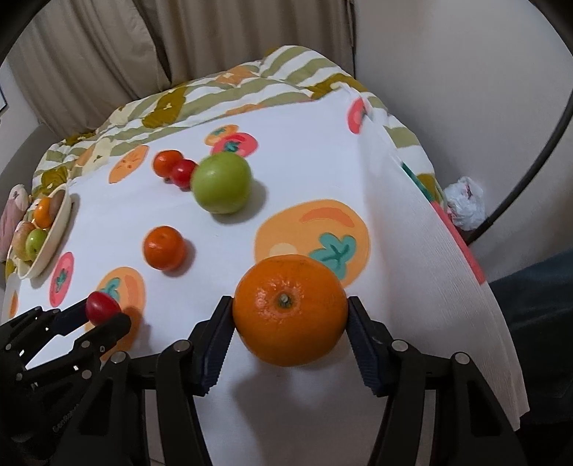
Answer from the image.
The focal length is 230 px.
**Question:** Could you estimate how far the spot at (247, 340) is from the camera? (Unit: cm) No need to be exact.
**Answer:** 10cm

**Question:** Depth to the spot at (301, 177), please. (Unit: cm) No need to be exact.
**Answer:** 21cm

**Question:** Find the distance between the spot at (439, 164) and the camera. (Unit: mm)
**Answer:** 633mm

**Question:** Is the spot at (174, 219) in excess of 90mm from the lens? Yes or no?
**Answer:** yes

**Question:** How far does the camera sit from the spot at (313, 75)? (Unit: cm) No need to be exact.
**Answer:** 74cm

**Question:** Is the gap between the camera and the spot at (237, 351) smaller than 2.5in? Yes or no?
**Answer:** no

